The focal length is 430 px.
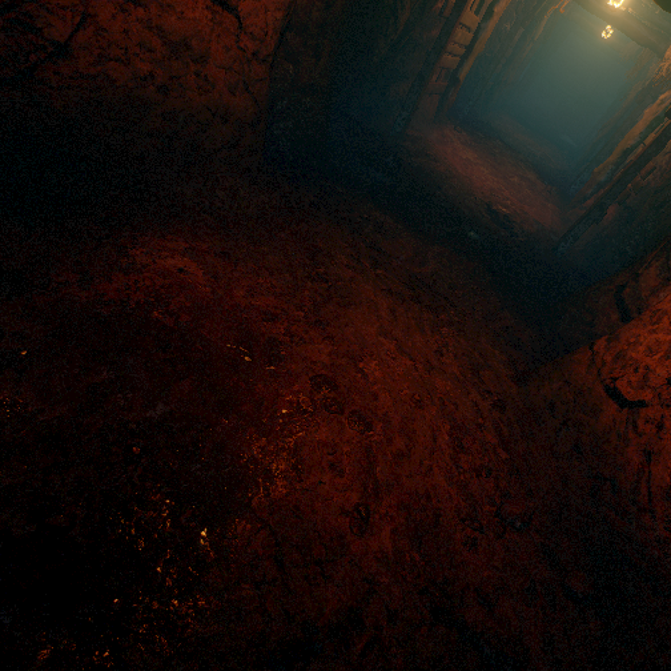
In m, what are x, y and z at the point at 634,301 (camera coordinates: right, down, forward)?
(3.53, -0.39, 4.96)

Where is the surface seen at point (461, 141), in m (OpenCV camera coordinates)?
(3.40, -5.17, 11.74)

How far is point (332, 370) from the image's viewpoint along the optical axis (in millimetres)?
3574

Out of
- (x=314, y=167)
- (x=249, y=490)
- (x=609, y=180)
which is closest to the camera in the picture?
(x=249, y=490)

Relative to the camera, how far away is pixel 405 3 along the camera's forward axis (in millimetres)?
7246

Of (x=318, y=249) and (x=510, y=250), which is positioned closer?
(x=318, y=249)

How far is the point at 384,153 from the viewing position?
800 cm

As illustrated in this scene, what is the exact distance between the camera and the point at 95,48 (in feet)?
11.6

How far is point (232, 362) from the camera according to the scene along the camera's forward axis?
10.7ft

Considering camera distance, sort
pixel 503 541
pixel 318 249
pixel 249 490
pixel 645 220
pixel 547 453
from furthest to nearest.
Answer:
1. pixel 645 220
2. pixel 318 249
3. pixel 547 453
4. pixel 503 541
5. pixel 249 490

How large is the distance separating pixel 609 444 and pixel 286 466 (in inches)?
114

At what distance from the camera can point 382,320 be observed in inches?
175

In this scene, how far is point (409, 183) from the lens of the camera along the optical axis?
776cm

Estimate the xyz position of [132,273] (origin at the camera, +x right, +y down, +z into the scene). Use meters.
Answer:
(-1.53, -0.46, 3.31)

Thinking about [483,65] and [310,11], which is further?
[483,65]

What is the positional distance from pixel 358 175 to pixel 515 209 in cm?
402

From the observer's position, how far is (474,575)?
2.87 meters

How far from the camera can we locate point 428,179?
8572 millimetres

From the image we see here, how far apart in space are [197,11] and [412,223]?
377cm

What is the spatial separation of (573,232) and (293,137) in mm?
5788

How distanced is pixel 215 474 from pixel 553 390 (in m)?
3.48

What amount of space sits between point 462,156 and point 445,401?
345 inches

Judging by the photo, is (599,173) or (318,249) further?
(599,173)
